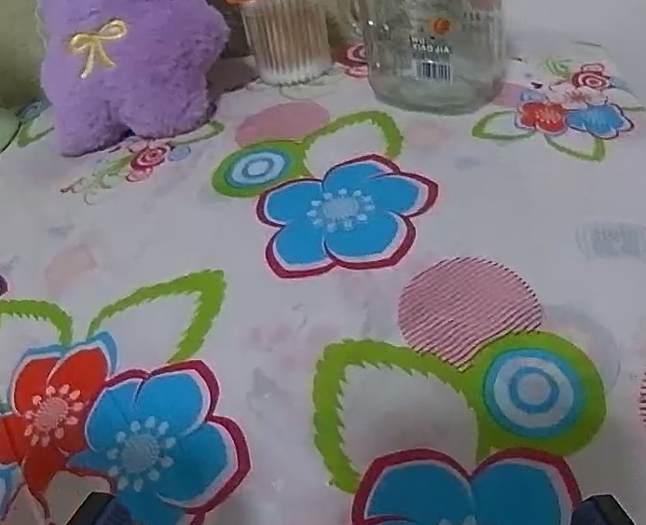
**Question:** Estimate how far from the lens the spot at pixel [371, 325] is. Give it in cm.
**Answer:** 21.1 centimeters

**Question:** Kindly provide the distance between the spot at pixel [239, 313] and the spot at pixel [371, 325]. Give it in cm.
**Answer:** 5.4 centimeters

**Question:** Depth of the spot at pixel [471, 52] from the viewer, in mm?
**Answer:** 300 millimeters

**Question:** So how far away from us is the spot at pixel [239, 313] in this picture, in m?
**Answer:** 0.228 meters

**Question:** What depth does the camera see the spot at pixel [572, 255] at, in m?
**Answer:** 0.224 meters

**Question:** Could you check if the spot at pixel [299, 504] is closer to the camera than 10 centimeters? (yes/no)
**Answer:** No

